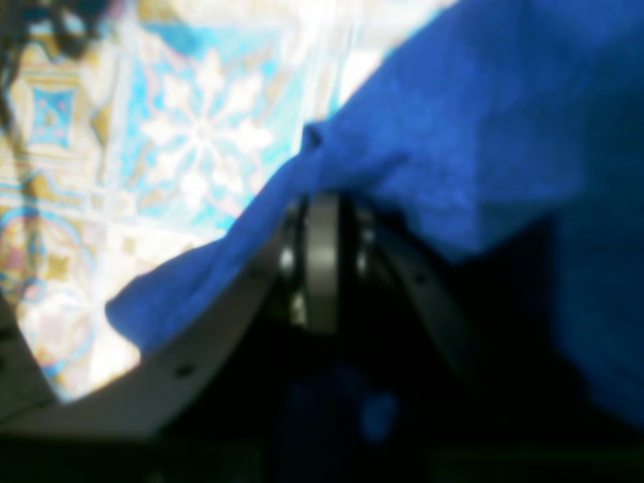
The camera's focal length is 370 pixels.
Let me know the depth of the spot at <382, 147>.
That's 11.2cm.
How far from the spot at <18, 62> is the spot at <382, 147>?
I'd say 19.5cm.
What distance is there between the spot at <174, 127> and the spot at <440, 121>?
Approximately 11.1cm.
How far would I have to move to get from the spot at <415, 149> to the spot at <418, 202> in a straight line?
About 1.6cm.
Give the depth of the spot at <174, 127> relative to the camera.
Maybe 15.8cm.
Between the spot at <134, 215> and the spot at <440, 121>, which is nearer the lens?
I'd say the spot at <440, 121>.
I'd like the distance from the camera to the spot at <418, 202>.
Looks like 11.1cm.
